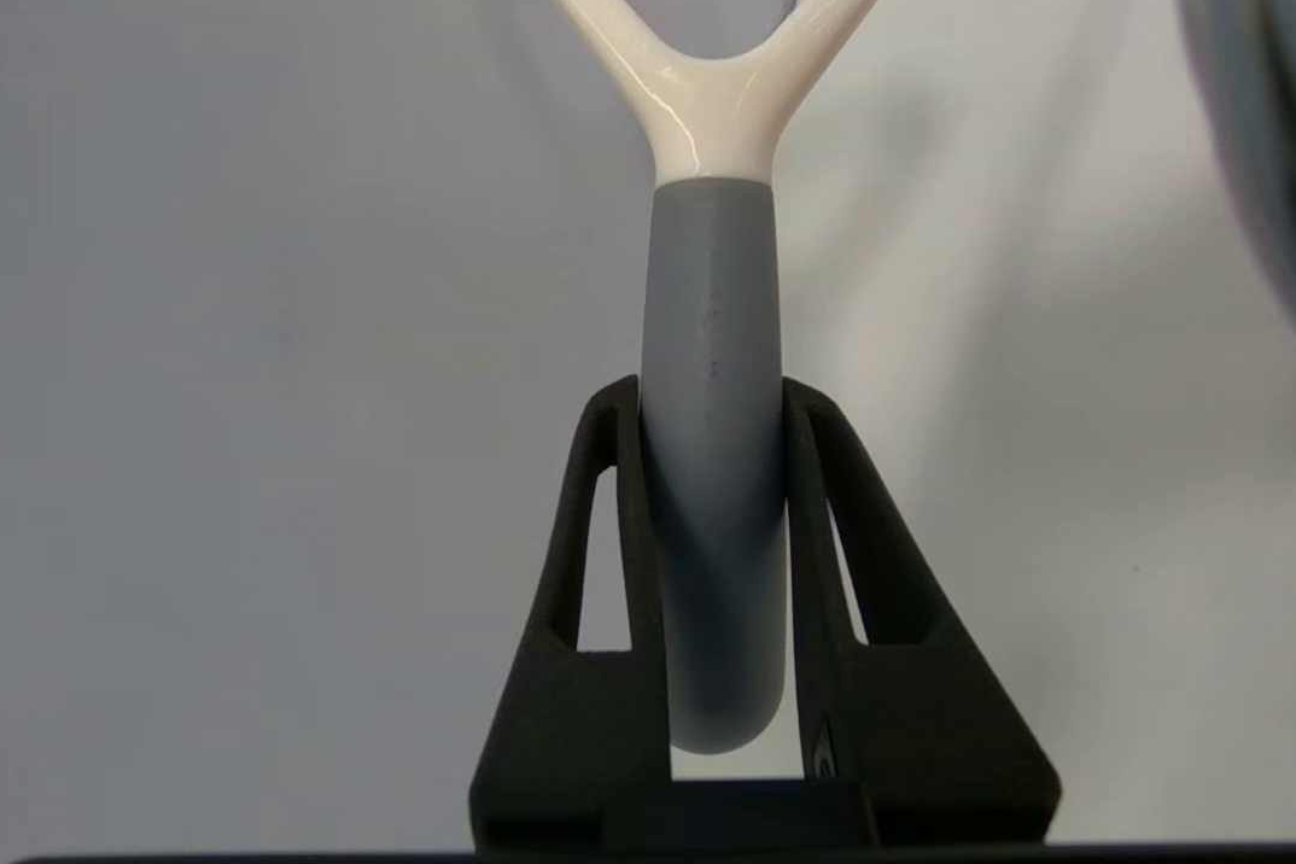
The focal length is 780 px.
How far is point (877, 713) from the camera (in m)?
0.068
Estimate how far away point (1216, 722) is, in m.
0.167
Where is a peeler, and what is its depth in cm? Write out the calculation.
Location: (711, 392)
Endpoints: (716, 59), (716, 753)
Size in pixels = 753 − 59 = 694 px
Actual size ≈ 9.9 cm
Depth = focal length × actual size ÷ size in pixels = 780 × 9.9 ÷ 694 = 11.1 cm
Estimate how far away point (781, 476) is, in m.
0.109
